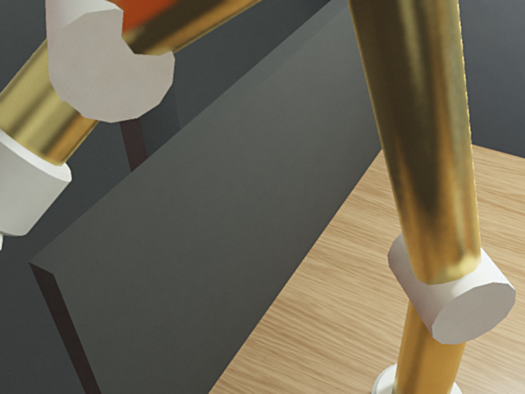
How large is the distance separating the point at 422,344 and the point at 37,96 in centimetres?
32.0

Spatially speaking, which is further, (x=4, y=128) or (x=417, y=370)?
(x=417, y=370)

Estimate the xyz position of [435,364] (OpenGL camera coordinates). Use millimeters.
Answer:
(133, -128, -458)

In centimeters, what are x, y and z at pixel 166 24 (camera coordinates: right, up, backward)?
(-4.6, 8.2, -28.3)

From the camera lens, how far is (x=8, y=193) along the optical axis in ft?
0.991

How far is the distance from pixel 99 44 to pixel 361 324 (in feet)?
1.465

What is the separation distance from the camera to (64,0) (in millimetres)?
305

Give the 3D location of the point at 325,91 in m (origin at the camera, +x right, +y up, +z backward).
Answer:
(0.064, 0.107, -0.609)

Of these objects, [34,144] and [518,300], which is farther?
[518,300]

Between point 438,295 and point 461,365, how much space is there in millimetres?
244

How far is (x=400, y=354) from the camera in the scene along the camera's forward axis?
1.604ft

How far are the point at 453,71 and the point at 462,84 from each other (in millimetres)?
15

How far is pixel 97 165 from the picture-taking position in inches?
91.84

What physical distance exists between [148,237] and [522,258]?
1.585 feet

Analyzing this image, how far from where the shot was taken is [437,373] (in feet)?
1.525

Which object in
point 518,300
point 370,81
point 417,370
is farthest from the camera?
point 518,300

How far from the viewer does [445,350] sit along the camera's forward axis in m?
0.444

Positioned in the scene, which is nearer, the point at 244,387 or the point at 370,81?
the point at 370,81

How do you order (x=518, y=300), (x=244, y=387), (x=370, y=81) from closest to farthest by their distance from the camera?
(x=370, y=81), (x=244, y=387), (x=518, y=300)

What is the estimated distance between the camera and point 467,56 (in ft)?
3.357

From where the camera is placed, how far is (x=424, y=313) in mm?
404

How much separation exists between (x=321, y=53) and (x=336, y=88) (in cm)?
7.0

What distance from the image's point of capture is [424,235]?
36.3 cm
